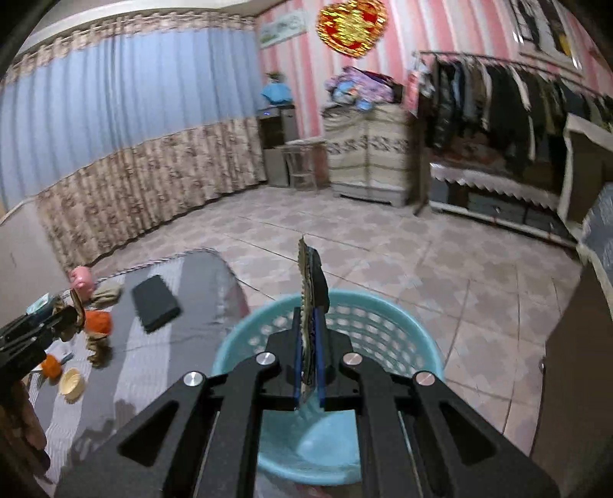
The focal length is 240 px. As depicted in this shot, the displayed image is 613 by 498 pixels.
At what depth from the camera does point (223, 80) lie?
2.148 m

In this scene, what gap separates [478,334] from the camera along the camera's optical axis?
703mm

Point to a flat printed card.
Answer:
[307,284]

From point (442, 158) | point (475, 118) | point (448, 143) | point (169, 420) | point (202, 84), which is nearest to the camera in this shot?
point (169, 420)

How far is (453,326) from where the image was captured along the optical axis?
2.529 feet

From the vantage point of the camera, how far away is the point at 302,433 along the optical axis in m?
0.318

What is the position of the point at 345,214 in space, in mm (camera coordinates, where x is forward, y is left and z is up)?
(1840, -300, 291)

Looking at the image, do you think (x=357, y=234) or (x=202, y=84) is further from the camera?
(x=202, y=84)

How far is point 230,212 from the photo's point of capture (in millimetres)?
2248

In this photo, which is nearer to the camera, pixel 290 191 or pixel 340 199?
pixel 340 199

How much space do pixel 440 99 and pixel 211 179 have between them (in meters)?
2.462

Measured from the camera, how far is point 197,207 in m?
2.605

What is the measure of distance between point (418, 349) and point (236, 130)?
2.953m

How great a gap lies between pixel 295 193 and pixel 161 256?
4.943 feet

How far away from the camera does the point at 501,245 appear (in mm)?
1182

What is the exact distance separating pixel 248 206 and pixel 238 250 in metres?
0.935

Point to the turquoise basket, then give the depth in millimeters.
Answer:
(402, 326), 263 millimeters

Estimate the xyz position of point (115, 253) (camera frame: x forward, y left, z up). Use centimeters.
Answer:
(181.3, 195.5, -2.0)

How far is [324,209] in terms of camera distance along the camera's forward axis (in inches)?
77.49
